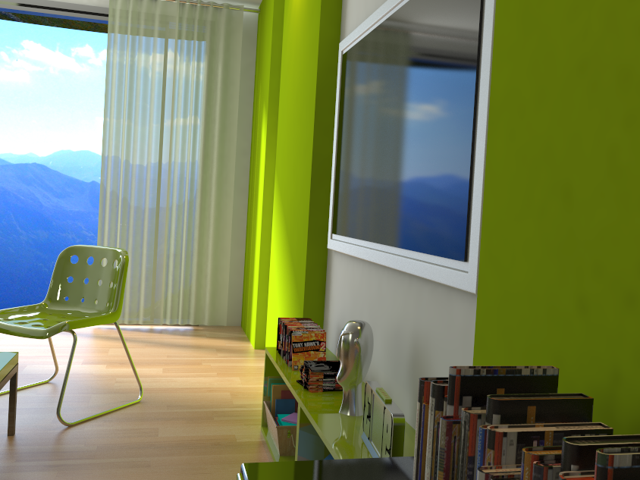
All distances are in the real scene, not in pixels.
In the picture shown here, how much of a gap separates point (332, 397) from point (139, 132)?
11.6 ft

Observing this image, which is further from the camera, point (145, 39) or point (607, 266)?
point (145, 39)

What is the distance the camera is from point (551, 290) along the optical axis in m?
1.15

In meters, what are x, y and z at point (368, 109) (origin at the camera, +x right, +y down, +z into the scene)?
(0.18, -0.49, 2.52)

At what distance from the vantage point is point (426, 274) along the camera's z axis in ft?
6.21

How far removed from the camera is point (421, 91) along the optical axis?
6.55 feet

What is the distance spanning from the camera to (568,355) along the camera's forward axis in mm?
1095

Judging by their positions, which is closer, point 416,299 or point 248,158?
point 416,299

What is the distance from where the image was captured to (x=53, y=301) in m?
3.53

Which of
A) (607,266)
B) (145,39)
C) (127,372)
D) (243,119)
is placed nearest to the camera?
(607,266)

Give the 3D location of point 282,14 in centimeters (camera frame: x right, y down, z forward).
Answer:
(-26, -158, 467)

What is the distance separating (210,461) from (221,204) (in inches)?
118

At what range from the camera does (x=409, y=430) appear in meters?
2.01

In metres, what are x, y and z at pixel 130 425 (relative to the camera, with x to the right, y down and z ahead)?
(-0.85, 0.83, 3.07)

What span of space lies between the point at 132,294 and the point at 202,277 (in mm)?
547

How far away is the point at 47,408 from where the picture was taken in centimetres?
325

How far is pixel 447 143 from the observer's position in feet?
5.86

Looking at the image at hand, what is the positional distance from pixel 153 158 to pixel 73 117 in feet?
21.6

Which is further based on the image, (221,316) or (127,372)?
(221,316)

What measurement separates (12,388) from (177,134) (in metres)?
2.86

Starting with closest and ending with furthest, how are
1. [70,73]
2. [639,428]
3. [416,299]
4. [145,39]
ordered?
[639,428] → [416,299] → [145,39] → [70,73]

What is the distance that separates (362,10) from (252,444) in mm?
1894

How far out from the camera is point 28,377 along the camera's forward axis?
148 inches
